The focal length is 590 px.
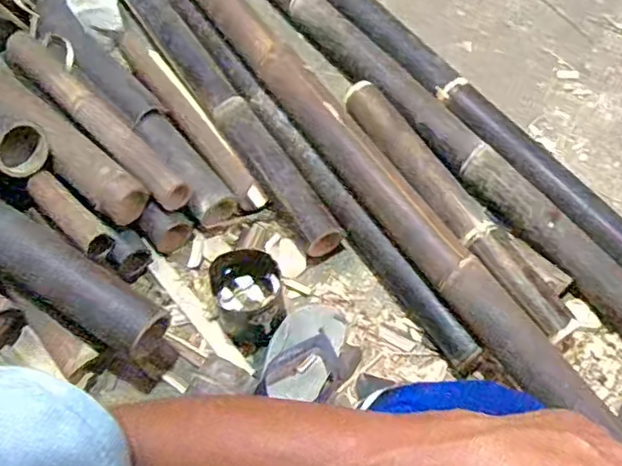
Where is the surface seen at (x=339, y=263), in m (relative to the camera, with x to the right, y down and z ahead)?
(0.047, 0.049, 0.946)

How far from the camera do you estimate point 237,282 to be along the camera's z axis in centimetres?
82.5

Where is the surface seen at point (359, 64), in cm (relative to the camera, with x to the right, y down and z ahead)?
(9.0, -30.7, 110.1)

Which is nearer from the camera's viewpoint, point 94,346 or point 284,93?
point 94,346

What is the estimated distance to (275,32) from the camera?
1035 mm

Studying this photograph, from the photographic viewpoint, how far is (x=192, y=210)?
3.010 ft

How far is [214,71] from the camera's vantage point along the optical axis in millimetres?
1085

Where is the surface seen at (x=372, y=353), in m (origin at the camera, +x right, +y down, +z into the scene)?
(0.092, 0.181, 0.872)

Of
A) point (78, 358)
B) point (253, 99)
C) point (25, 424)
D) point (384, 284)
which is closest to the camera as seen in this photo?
point (25, 424)

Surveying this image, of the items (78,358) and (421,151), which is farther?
(421,151)

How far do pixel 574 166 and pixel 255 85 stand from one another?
0.577m

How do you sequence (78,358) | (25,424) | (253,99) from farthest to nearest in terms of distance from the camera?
(253,99) > (78,358) > (25,424)

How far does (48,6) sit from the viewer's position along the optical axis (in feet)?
3.726

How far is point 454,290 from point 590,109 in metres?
0.533

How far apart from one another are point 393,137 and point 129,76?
1.526 feet

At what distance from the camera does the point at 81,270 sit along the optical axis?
2.943 feet

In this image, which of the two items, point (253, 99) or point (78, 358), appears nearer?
point (78, 358)

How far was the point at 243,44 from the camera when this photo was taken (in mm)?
1066

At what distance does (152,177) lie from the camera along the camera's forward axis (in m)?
0.904

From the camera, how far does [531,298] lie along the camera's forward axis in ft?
2.749

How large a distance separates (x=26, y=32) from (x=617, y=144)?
1.070 metres

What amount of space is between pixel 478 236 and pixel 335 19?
20.07 inches

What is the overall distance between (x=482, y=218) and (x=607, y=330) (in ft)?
0.841
